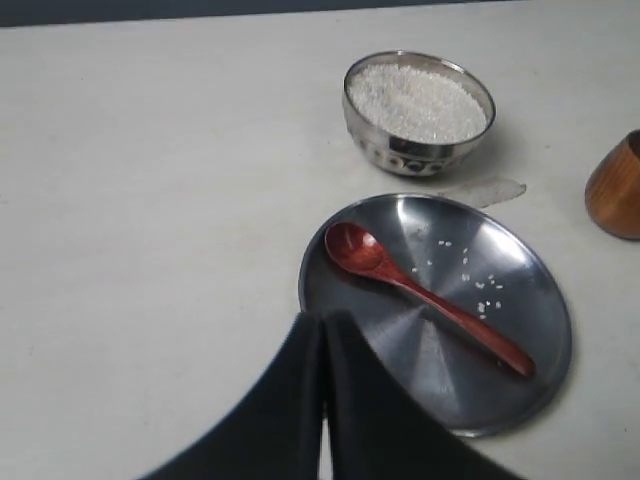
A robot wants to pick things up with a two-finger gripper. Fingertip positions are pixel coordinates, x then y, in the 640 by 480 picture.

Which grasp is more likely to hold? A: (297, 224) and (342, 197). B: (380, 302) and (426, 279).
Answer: B

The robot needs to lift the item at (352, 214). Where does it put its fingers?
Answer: [[410, 326], [452, 287]]

